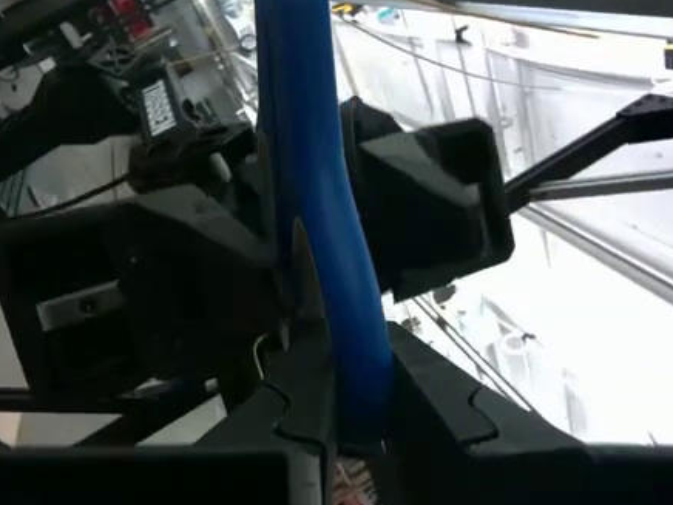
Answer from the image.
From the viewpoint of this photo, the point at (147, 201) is 0.149 meters away.
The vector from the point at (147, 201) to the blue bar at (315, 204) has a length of 0.084 meters.
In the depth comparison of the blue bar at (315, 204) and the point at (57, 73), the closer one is the blue bar at (315, 204).
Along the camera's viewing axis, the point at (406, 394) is 0.081 meters out.
